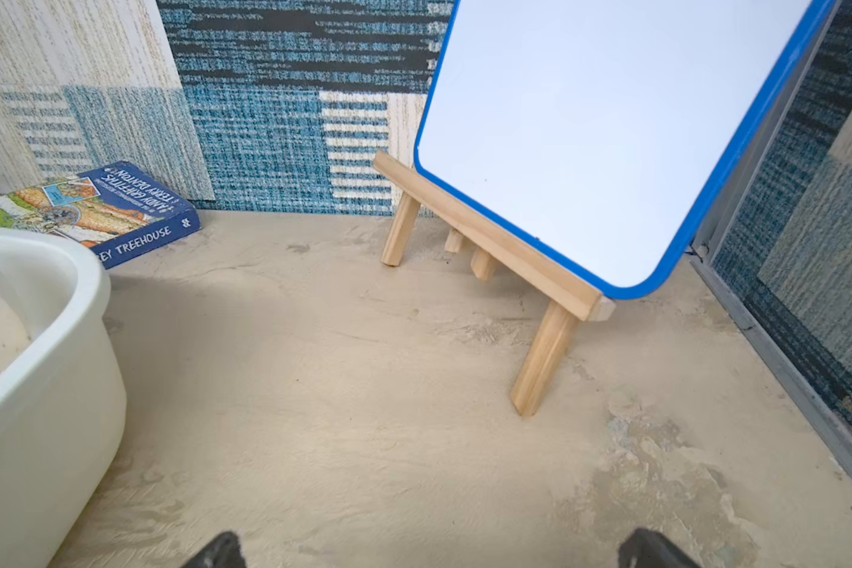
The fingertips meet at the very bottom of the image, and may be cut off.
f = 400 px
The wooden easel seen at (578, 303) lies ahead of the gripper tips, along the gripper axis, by 113 millimeters.
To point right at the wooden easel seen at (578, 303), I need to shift 64 millimeters right and 13 millimeters up.
